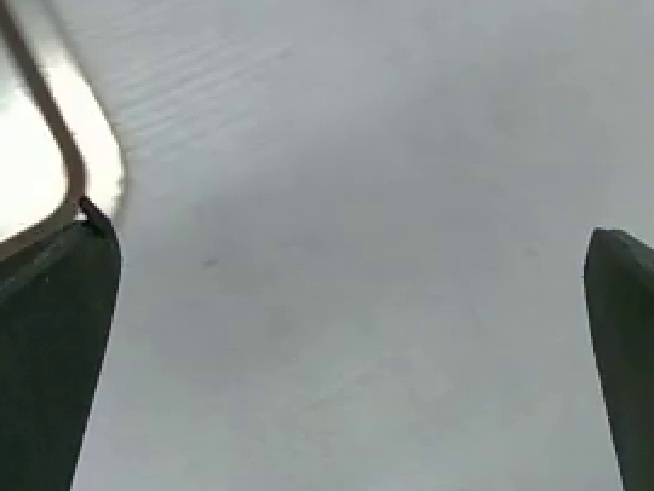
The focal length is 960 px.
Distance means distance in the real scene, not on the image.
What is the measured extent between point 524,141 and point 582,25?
0.174 ft

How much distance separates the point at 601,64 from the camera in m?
0.374

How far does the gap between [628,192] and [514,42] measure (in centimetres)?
7.6

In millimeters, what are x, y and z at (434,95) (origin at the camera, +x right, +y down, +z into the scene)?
(42, -58, 366)

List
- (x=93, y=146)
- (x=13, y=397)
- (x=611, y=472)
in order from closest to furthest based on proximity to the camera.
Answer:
(x=13, y=397) → (x=93, y=146) → (x=611, y=472)

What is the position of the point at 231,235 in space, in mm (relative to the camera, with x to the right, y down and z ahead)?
(-35, -4, 359)

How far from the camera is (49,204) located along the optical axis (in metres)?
0.347

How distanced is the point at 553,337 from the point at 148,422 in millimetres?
156

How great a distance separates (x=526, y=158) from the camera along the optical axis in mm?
373

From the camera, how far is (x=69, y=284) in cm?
13.5

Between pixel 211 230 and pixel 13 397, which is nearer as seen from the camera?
pixel 13 397

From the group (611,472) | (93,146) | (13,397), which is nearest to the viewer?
(13,397)

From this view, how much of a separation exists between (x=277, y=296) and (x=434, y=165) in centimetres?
7.7

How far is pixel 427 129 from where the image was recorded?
366mm

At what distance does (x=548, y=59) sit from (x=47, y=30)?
0.622 ft

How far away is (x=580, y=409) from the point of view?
383mm

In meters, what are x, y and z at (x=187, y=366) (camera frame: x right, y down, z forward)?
(-0.050, 0.043, 0.361)

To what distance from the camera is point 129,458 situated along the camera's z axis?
1.181 feet

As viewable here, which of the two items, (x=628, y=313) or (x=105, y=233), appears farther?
(x=105, y=233)

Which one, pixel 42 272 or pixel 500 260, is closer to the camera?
pixel 42 272

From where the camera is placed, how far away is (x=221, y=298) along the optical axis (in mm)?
361

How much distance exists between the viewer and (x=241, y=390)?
0.364m

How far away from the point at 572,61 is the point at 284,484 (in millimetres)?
196
